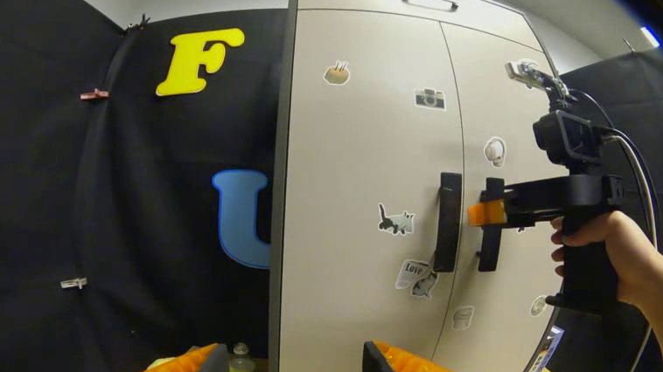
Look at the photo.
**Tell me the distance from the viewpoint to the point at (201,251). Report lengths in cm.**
About 75.1 centimetres

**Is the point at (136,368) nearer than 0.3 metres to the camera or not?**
No

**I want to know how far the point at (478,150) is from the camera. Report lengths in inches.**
About 15.4 inches

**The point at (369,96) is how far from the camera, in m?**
About 0.397 metres

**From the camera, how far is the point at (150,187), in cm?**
About 73.3 centimetres

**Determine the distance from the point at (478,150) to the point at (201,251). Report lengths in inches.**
About 30.3 inches

